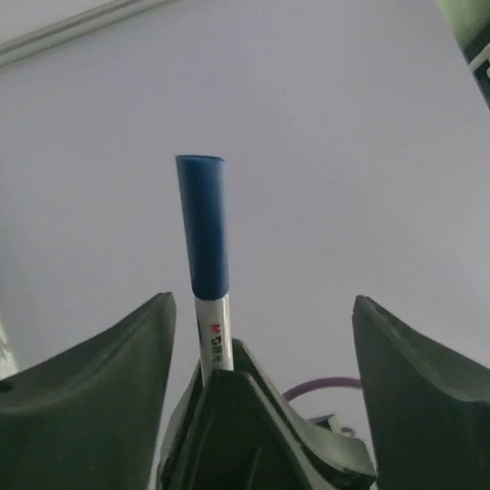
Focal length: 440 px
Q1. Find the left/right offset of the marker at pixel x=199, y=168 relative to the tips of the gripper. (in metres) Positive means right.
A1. -0.015

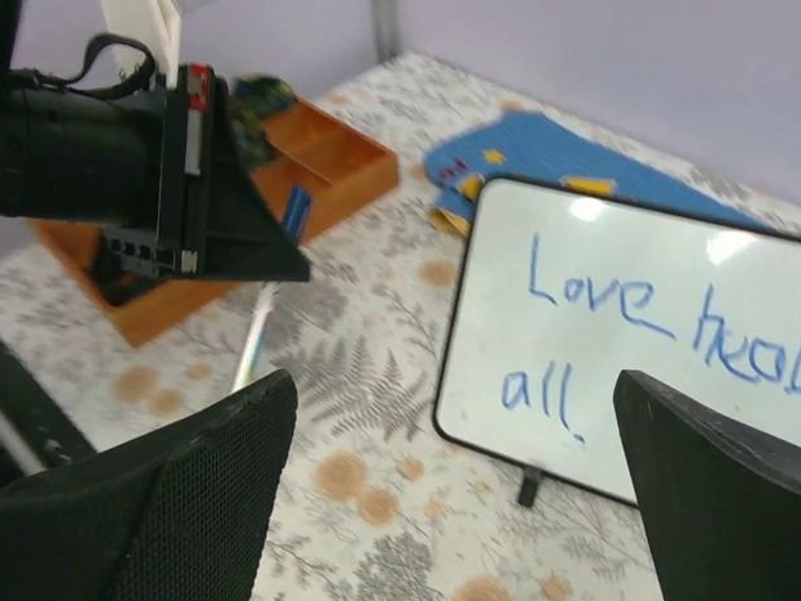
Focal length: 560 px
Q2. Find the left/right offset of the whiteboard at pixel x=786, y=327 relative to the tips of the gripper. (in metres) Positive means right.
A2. 0.203

